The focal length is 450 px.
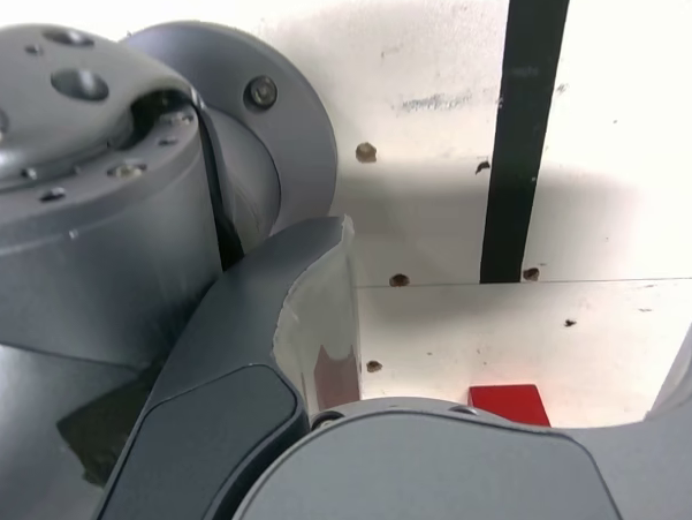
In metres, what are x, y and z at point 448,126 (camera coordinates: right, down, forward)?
(0.040, -0.052, 0.176)

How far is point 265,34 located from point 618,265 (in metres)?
0.183

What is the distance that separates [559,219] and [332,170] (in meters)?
0.101

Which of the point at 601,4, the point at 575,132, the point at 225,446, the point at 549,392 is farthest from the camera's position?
the point at 549,392

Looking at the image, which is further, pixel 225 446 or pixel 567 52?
pixel 567 52

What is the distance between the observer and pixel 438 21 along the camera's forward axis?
0.154 metres

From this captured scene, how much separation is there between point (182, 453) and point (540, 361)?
23.2cm

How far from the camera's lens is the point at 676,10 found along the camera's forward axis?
146mm

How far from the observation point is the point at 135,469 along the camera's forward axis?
0.203 feet

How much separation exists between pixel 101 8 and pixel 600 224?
8.49 inches

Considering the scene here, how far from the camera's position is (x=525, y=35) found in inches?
6.08

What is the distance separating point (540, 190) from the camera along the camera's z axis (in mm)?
189

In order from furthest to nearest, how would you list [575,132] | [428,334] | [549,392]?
[549,392] → [428,334] → [575,132]

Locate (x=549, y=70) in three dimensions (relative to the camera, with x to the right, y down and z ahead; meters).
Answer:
(0.073, -0.068, 0.161)

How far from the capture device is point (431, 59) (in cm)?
16.1

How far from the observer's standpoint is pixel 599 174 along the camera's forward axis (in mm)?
182

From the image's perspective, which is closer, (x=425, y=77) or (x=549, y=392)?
(x=425, y=77)

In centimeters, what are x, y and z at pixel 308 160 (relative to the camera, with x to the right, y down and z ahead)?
(-1.5, -4.0, 18.0)

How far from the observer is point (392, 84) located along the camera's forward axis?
0.551 ft

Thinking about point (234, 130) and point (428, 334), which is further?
point (428, 334)

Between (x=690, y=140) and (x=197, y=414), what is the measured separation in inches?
7.78

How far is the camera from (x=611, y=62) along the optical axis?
15.7cm

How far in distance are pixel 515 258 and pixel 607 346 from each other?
82mm
